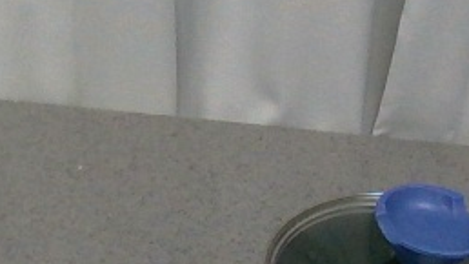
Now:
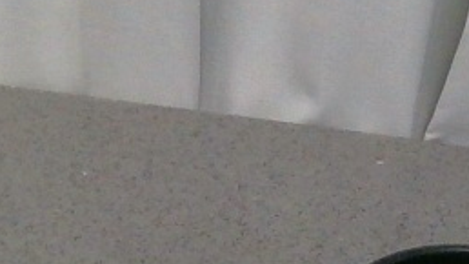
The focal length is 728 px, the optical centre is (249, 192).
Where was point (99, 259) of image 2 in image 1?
[92, 231]
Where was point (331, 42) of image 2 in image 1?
[287, 52]
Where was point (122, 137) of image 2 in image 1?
[111, 138]
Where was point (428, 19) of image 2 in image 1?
[367, 29]
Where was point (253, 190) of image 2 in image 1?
[223, 177]
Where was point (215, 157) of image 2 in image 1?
[191, 152]
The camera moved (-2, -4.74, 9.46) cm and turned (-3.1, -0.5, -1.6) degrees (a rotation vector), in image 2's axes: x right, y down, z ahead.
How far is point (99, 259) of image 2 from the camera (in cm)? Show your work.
Match in image 1: (92, 231)
Lens distortion: small
Corrected for the turn = (92, 231) rotated by (3.1, 0.5, 1.6) degrees = (98, 187)
Shift in y = 187 - 259 = -72 px
Pixels from centre = 187 - 192 = -5 px
Depth = (focal length * move down - pixels from centre * move ahead) / shift = (728 * (-4.74) - (-5) * 9.46) / (-72) = (-3450.72 - (-47.3)) / (-72) = -3403.42 / (-72) = 47.3 cm
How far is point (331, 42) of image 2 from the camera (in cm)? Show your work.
Match in image 1: (287, 52)
Lens distortion: small
Corrected for the turn = (287, 52) rotated by (3.1, 0.5, 1.6) degrees = (298, 12)
Shift in x = 298 - 331 = -33 px
Pixels from centre = 298 - 249 = 49 px
Depth = (focal length * move right - pixels from centre * move ahead) / shift = (728 * (-2) - 49 * 9.46) / (-33) = (-1456 - 463.54) / (-33) = -1919.54 / (-33) = 58.2 cm
